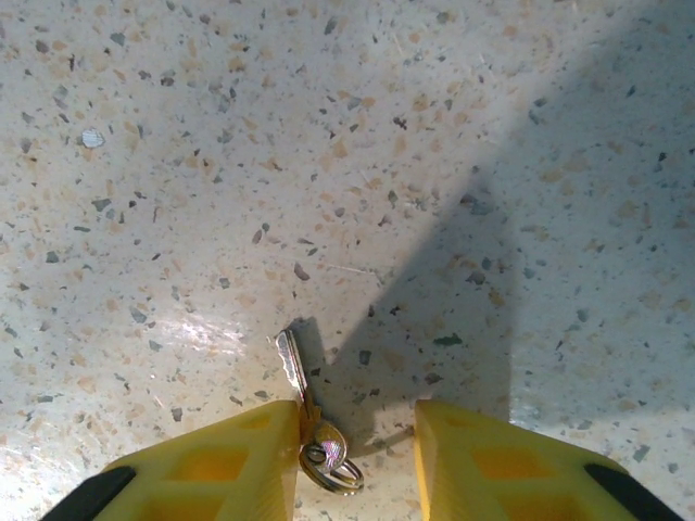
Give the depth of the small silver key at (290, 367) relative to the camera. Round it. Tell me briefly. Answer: Close to 9 centimetres.
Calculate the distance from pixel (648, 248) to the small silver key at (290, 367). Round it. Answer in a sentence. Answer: I'd say 8 centimetres.
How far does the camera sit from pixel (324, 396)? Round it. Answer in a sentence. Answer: It's roughly 9 centimetres from the lens.
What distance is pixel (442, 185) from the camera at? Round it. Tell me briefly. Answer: 8 centimetres.
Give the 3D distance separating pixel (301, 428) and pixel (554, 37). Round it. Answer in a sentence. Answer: I get 9 centimetres.
